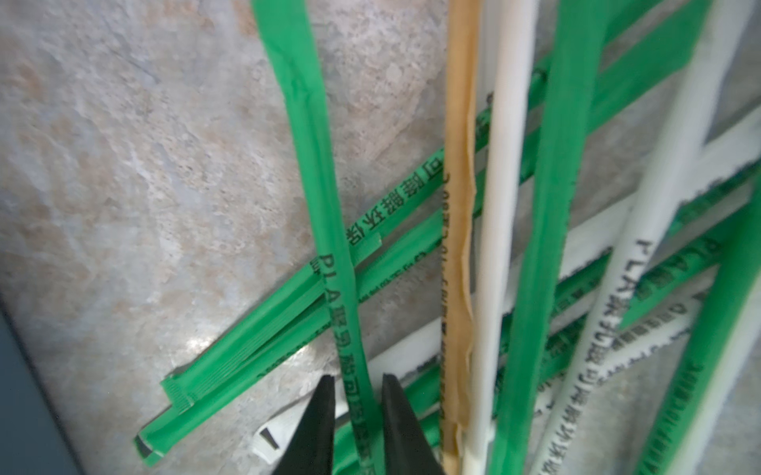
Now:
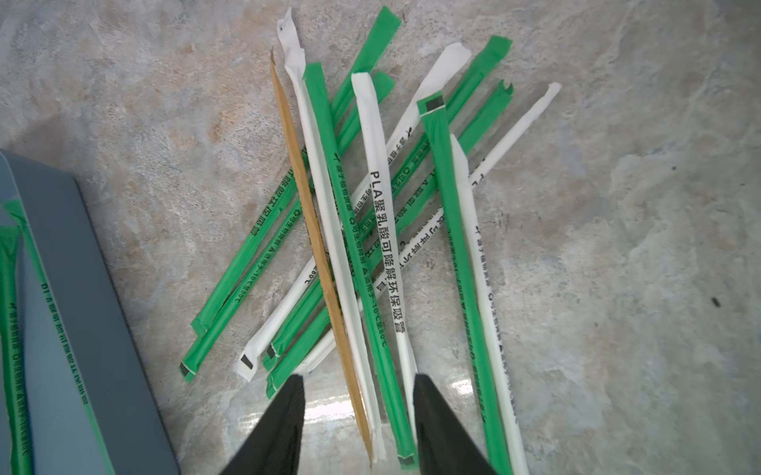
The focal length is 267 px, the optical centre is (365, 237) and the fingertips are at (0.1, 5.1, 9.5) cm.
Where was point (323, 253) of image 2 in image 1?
[462, 348]
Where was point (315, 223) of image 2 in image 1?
[461, 294]
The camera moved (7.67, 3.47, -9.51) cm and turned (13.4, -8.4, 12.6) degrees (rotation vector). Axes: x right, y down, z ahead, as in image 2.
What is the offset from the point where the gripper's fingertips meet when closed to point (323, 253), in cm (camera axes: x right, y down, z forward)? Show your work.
Match in image 1: (462, 348)
Lens distortion: small
Corrected for the turn = (462, 348) rotated by (-13.4, 8.4, -12.6) degrees = (562, 408)
Parallax in x = 562 − 323 = 239 px
Pixels from centre = 562 − 365 = 197 px
Depth = (focal length × move right − pixels from centre × move ahead) ÷ parallax = (267 × 7.67 − 197 × (-9.51)) ÷ 239 = (2047.89 − (-1873.47)) ÷ 239 = 3921.36 ÷ 239 = 16.4 cm
Right of the camera = (x − centre x) × depth ÷ focal length = (323 − 365) × 16.4 ÷ 267 = -2.6 cm
Down from the camera = (y − centre y) × depth ÷ focal length = (253 − 237) × 16.4 ÷ 267 = 1.0 cm
From the fingertips = (right, down, depth) − fingertips = (-2.6, 1.0, 16.4) − (0.1, 5.1, 9.5) = (-2.7, -4.1, 6.9) cm
Would closing now pinch that exact spot? no
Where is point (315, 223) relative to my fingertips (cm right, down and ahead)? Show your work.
Match in image 1: (461, 294)
Lens distortion: small
Corrected for the turn = (461, 294) rotated by (-13.4, 8.4, -12.6) degrees = (537, 339)
Parallax in x = 537 − 315 = 222 px
Pixels from centre = 537 − 365 = 172 px
Depth = (focal length × move right − pixels from centre × move ahead) ÷ parallax = (267 × 7.67 − 172 × (-9.51)) ÷ 222 = (2047.89 − (-1635.72)) ÷ 222 = 3683.61 ÷ 222 = 16.6 cm
Right of the camera = (x − centre x) × depth ÷ focal length = (315 − 365) × 16.6 ÷ 267 = -3.1 cm
Down from the camera = (y − centre y) × depth ÷ focal length = (223 − 237) × 16.6 ÷ 267 = -0.9 cm
From the fingertips = (right, down, depth) − fingertips = (-3.1, -0.9, 16.6) − (0.1, 5.1, 9.5) = (-3.2, -6.0, 7.1) cm
Would closing now pinch that exact spot? no
